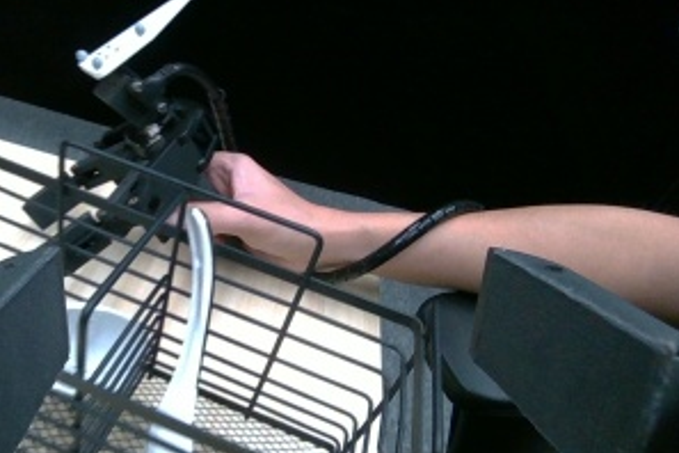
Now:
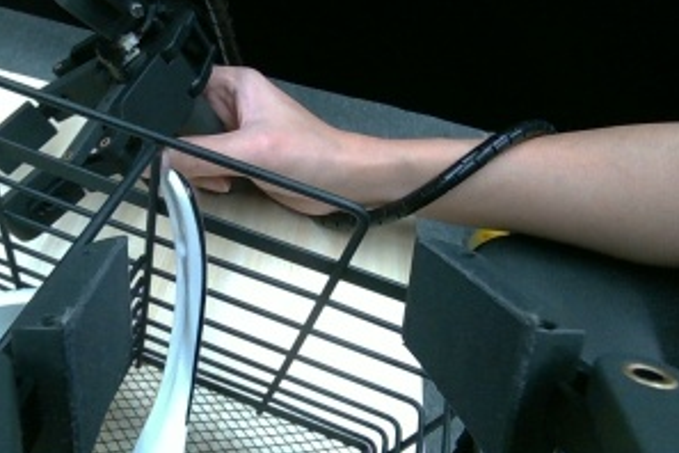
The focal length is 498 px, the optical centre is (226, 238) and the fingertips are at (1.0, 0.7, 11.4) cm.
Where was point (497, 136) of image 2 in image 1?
[434, 211]
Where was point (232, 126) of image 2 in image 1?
[226, 197]
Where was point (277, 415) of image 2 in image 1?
[261, 420]
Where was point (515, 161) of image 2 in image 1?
[450, 231]
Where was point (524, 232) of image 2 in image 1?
[463, 289]
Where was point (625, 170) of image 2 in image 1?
[534, 239]
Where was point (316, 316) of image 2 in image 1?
[289, 321]
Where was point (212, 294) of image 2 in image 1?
[215, 305]
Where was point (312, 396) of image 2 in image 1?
[288, 398]
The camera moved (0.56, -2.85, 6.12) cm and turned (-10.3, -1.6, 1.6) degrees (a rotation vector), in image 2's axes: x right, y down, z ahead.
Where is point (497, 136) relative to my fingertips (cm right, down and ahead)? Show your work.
In image 1: (434, 211)
Lens distortion: small
With the camera's turn undone = (434, 211) rotated by (10.3, 1.6, -1.6) degrees = (454, 112)
Shift in x = 454 - 497 = -43 px
Pixels from centre = 454 - 226 = 228 px
Depth = (focal length * move right - pixels from centre * move ahead) / shift = (498 * 0.56 - 228 * 6.12) / (-43) = (278.88 - 1395.36) / (-43) = -1116.48 / (-43) = 26.0 cm
Right of the camera ~ 14.3 cm
Down from the camera ~ -5.4 cm
From the fingertips = (right, down, depth) - fingertips = (14.3, -5.4, 26.0) - (1.0, 0.7, 11.4) = (13.3, -6.1, 14.6) cm
Would closing now pinch that exact spot? no
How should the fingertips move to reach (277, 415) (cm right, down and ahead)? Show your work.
In image 1: (261, 420)
Lens distortion: small
With the camera's turn undone = (261, 420) rotated by (10.3, 1.6, -1.6) degrees = (277, 323)
Shift in y = 323 - 415 = -92 px
Pixels from centre = 323 - 238 = 85 px
Depth = (focal length * move down - pixels from centre * move ahead) / shift = (498 * (-2.85) - 85 * 6.12) / (-92) = (-1419.3 - 520.2) / (-92) = -1939.5 / (-92) = 21.1 cm
Right of the camera = (x - centre x) * depth / focal length = (277 - 226) * 21.1 / 498 = 2.2 cm
Down from the camera = (y - centre y) * depth / focal length = (415 - 238) * 21.1 / 498 = 7.5 cm
From the fingertips = (right, down, depth) - fingertips = (2.2, 7.5, 21.1) - (1.0, 0.7, 11.4) = (1.2, 6.8, 9.7) cm
Would closing now pinch that exact spot? no
